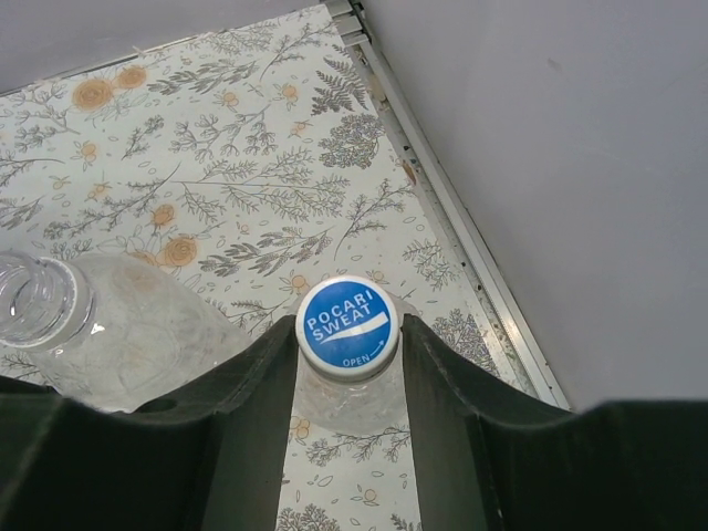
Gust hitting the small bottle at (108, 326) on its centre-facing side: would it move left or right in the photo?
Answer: Left
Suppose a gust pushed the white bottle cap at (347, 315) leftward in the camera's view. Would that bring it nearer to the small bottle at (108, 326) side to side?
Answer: Yes
